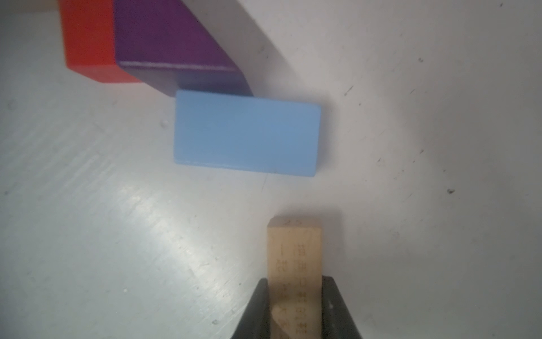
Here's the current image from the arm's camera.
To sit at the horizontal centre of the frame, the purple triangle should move right.
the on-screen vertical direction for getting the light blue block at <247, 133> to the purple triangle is up
